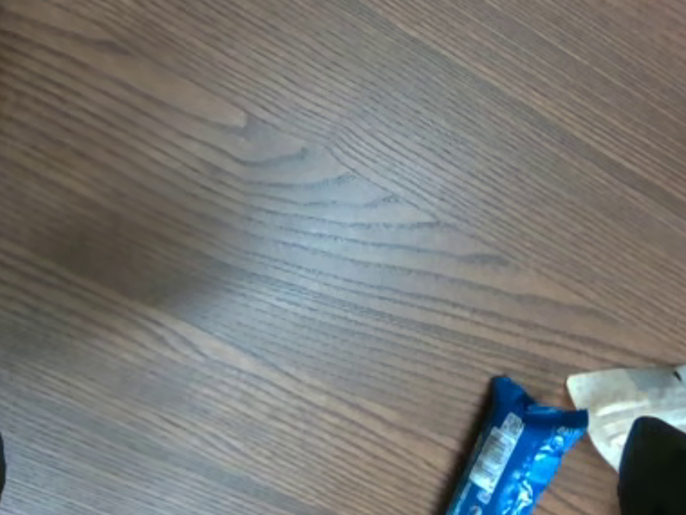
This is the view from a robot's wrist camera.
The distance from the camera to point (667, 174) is 16.1 in.
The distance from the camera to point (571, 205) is 15.5 in.
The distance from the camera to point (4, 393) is 12.4 in.
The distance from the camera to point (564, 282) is 15.6 in.
